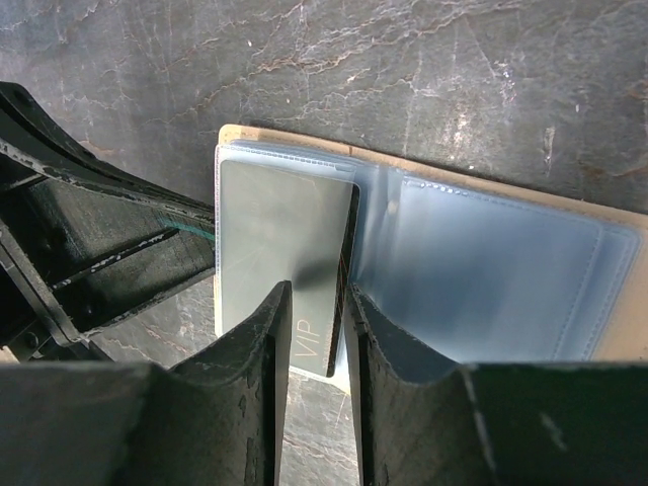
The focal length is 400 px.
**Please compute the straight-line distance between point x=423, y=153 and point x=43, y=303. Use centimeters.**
Approximately 14.7 cm.

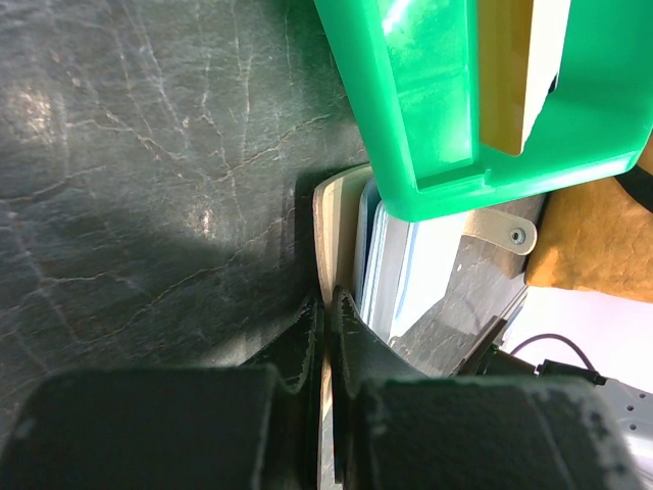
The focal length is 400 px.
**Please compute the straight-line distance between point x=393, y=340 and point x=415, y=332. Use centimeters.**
Approximately 4.5 cm.

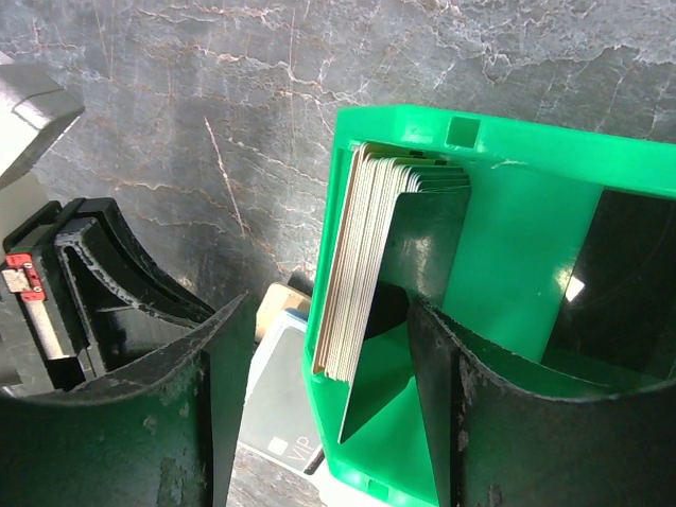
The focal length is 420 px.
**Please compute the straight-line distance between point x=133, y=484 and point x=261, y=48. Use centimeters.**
Approximately 19.7 cm.

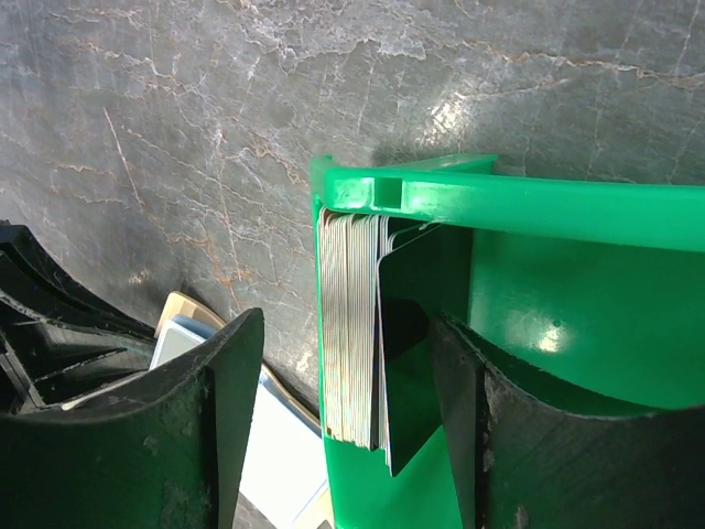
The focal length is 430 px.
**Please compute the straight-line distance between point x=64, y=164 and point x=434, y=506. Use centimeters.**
Approximately 32.9 cm.

